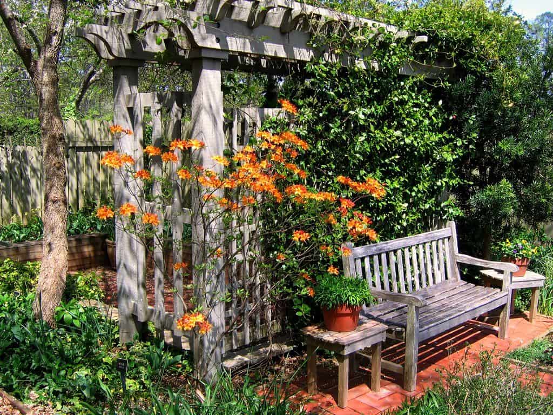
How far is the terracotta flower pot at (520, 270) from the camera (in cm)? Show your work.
Opposite edges: (502, 260), (529, 260)
Physical span ≈ 29.0 cm
Span in the image = 529 - 502 = 27 px
Focal length ≈ 530 px
Distance from the camera = focal length * physical span / span in the image = 530 * 29.0 / 27 = 569.3 cm
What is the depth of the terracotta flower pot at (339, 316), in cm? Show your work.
Opposite edges: (323, 318), (359, 318)
Physical span ≈ 25.4 cm
Span in the image = 359 - 323 = 36 px
Distance from the camera = focal length * physical span / span in the image = 530 * 25.4 / 36 = 373.9 cm
